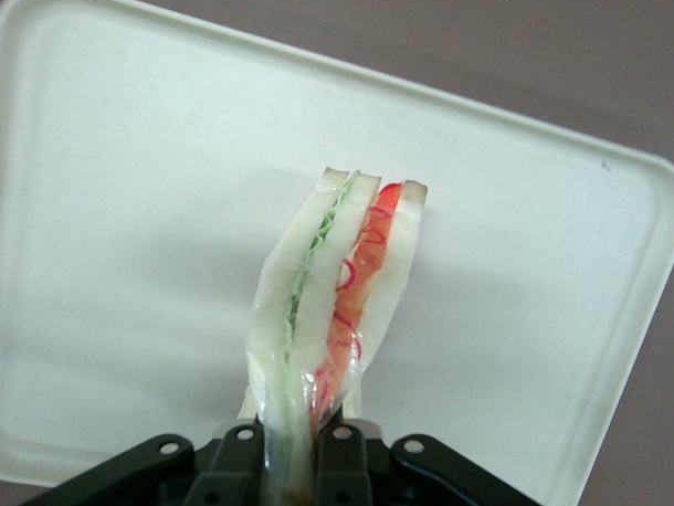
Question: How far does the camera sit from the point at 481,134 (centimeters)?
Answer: ~23.9 centimeters.

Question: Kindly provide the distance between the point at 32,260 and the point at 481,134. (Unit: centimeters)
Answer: ~25.5 centimeters.

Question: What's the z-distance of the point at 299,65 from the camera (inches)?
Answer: ~8.9 inches.

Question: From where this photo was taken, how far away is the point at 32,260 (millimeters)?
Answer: ~231 millimeters.

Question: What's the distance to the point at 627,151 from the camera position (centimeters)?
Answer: ~24.7 centimeters.

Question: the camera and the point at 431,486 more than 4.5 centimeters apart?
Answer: Yes.

